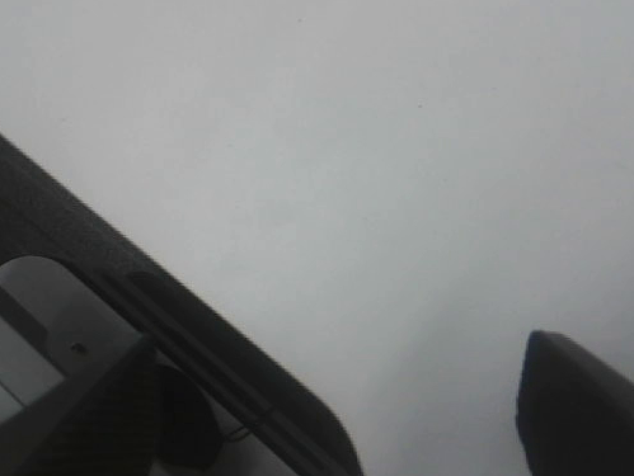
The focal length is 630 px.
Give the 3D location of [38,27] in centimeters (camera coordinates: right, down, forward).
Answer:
(-13.3, -10.1, 30.8)

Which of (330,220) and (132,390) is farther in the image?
(330,220)

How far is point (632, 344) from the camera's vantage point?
0.240 meters

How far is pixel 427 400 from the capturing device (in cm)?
25.2

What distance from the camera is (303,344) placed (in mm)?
264

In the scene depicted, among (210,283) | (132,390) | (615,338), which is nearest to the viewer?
(132,390)

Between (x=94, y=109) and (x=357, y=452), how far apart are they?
0.192 m

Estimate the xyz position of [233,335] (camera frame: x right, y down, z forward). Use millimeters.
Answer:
(-36, 42, 278)

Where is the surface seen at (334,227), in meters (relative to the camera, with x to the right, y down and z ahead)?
(0.007, -0.004, 0.265)

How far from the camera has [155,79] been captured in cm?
29.3

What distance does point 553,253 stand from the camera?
24.8 cm

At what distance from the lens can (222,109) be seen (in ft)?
0.940

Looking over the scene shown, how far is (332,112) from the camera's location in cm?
27.2

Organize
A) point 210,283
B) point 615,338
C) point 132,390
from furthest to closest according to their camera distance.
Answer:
1. point 210,283
2. point 615,338
3. point 132,390

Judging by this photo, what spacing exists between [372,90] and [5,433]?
0.214 metres

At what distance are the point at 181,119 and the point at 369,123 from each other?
0.087m

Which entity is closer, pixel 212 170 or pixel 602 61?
pixel 602 61

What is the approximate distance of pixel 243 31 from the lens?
289 mm

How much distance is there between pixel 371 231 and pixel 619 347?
0.341ft

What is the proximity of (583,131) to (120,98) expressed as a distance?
20.3cm

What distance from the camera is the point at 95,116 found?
0.970 feet

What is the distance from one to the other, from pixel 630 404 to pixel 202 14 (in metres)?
0.259
